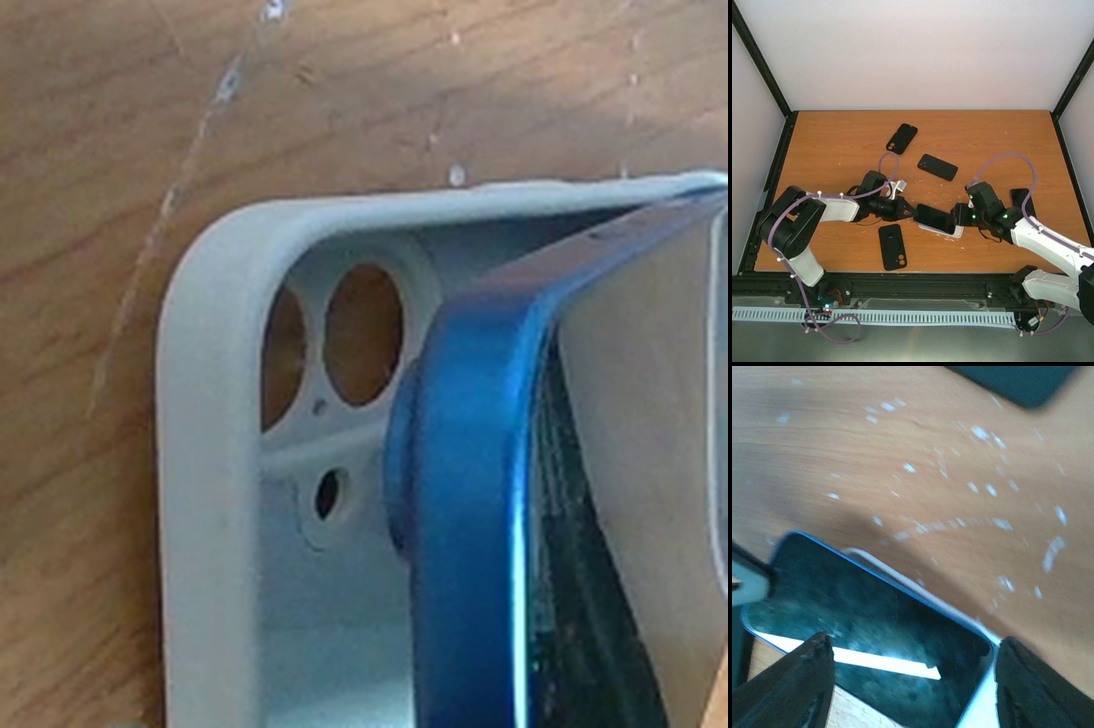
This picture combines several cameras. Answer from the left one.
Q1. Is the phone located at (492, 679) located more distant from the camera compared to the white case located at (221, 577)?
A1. no

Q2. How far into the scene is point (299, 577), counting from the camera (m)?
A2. approximately 0.143 m

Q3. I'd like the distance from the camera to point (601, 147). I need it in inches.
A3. approximately 7.8 in

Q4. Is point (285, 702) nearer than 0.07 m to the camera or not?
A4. no

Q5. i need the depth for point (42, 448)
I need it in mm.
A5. approximately 122 mm

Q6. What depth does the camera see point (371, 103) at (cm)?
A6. approximately 15.5 cm

